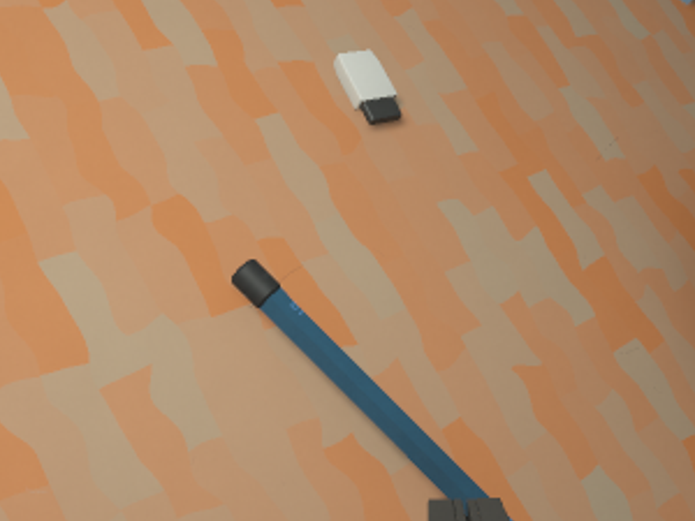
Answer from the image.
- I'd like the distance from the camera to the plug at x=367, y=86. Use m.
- 0.305 m
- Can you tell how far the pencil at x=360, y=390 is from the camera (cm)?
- 24.1 cm
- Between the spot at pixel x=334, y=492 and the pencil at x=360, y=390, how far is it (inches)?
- 1.2 in
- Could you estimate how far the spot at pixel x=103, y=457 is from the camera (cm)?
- 21.2 cm
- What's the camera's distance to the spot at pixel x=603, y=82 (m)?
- 0.379 m
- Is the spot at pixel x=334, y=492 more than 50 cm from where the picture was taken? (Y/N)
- N
